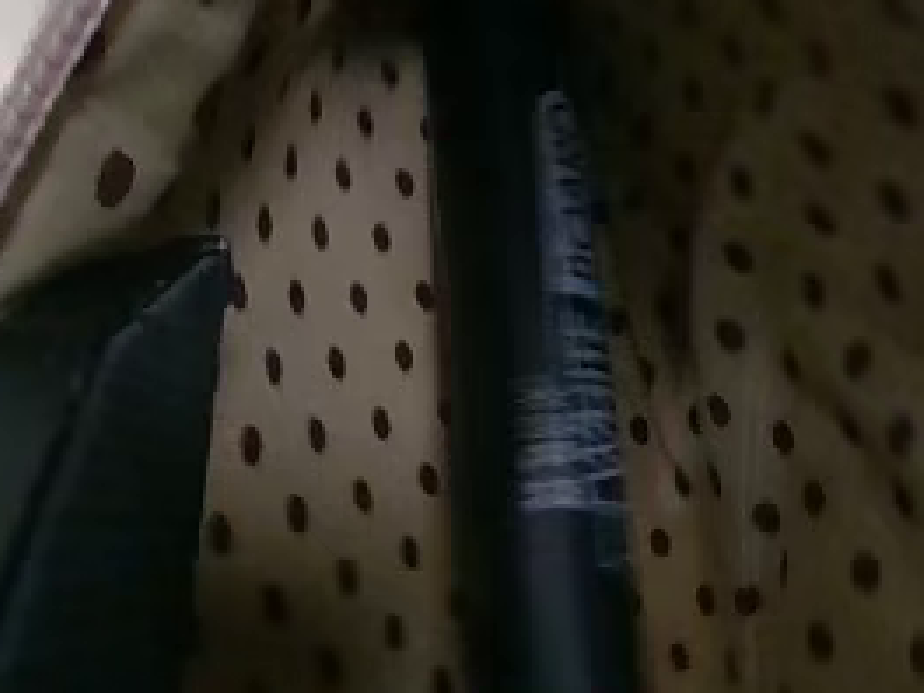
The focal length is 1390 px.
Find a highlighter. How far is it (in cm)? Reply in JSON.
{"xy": [537, 498], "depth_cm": 12.6}
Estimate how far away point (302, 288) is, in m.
0.132
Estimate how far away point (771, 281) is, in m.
0.133
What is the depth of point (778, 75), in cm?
12.2
